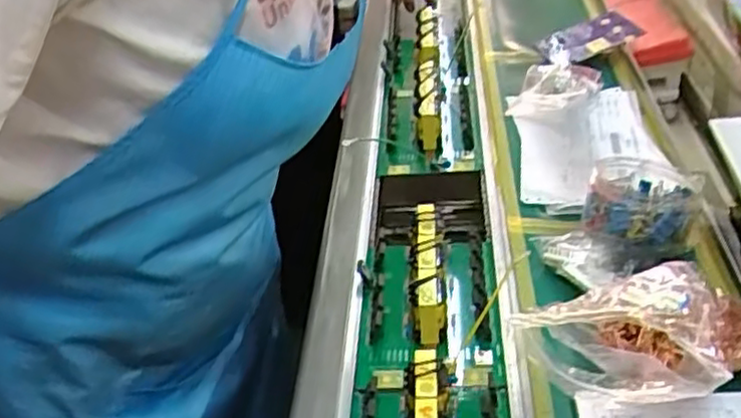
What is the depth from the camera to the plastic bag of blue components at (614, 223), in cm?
68.4
